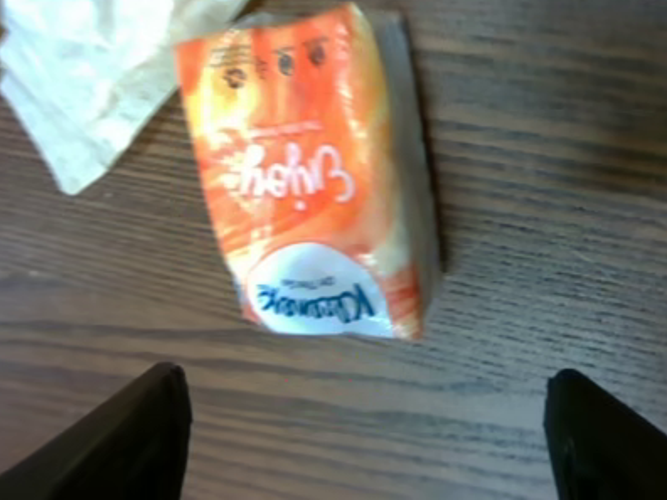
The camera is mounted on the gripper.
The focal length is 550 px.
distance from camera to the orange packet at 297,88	0.117 m
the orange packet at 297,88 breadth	0.054 m
